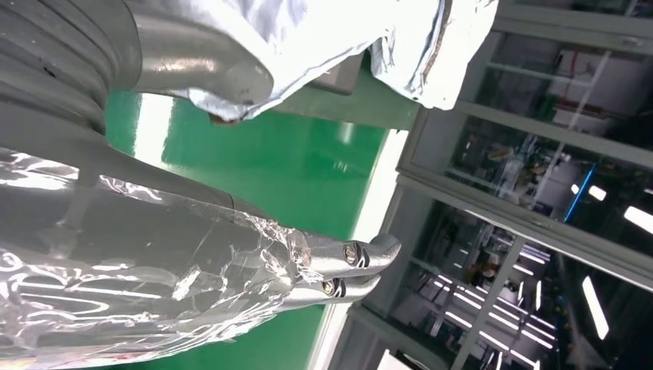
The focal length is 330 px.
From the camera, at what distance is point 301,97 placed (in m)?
0.400
